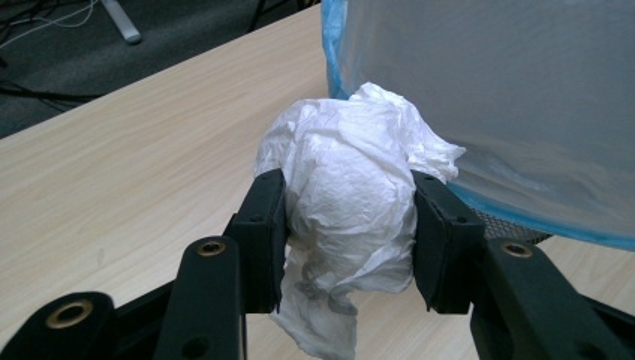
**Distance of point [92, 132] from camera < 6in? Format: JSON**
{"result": false}

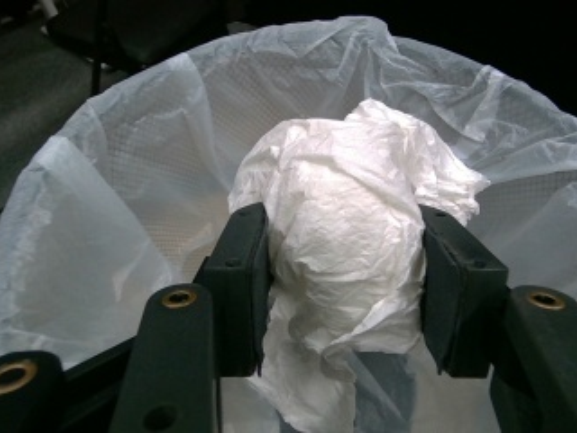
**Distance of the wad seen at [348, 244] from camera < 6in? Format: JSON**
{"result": true}

